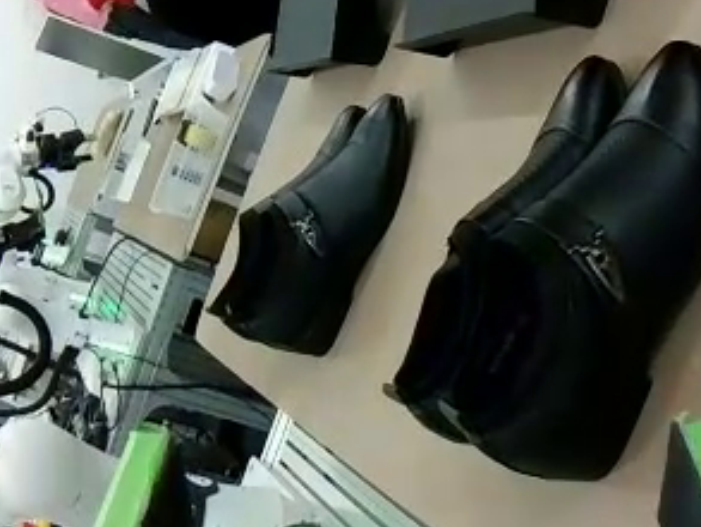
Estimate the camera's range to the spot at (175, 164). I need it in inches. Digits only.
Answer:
90.3
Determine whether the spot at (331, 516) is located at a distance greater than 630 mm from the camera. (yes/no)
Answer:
yes
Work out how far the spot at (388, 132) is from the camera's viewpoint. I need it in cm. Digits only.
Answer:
82.7
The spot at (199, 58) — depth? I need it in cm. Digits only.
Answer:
242.0
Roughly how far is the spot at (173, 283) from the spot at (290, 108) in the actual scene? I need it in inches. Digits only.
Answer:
39.7
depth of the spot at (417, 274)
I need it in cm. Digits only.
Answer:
74.4
